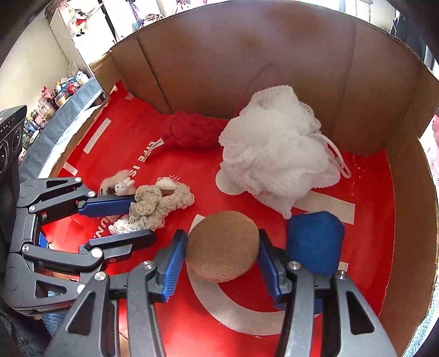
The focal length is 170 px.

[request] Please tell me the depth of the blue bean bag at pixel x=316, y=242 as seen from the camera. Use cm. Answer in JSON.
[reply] {"answer_cm": 10.5}
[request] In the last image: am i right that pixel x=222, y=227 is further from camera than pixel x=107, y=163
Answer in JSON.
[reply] {"answer": false}
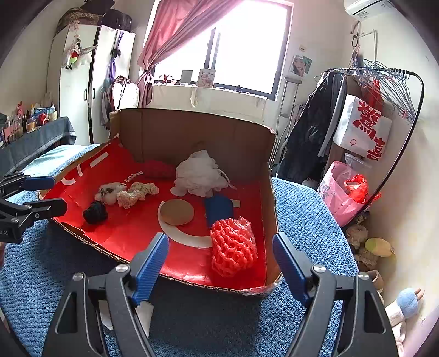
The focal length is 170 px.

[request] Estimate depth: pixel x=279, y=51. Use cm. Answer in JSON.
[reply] {"answer_cm": 132.1}
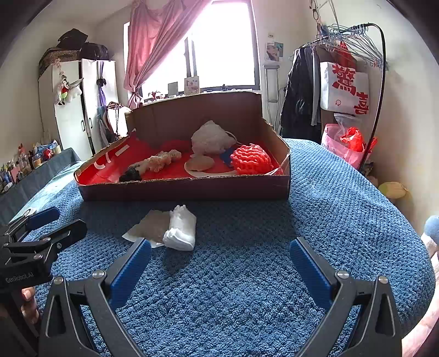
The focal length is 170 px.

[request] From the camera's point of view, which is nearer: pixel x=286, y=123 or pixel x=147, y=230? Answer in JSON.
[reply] {"answer": "pixel x=147, y=230"}
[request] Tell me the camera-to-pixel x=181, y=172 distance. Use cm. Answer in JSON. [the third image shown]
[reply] {"answer_cm": 31.1}
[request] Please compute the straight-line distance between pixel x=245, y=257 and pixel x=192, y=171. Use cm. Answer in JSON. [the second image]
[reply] {"answer_cm": 17.6}
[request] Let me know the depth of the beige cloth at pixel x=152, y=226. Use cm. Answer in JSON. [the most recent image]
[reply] {"answer_cm": 19.1}
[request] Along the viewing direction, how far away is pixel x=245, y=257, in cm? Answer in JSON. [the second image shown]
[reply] {"answer_cm": 16.8}
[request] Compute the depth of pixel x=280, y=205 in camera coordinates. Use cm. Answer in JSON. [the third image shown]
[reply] {"answer_cm": 20.8}
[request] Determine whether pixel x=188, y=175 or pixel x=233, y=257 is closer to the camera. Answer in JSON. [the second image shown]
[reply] {"answer": "pixel x=233, y=257"}
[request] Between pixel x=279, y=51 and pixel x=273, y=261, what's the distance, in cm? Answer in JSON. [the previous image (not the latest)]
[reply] {"answer_cm": 209.3}
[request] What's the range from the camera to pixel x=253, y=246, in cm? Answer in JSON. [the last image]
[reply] {"answer_cm": 16.0}
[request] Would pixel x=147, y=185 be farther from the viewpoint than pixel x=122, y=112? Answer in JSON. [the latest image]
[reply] {"answer": false}
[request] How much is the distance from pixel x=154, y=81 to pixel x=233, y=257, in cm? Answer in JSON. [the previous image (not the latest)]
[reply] {"answer_cm": 227.6}
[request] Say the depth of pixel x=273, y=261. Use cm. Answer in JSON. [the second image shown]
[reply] {"answer_cm": 16.2}
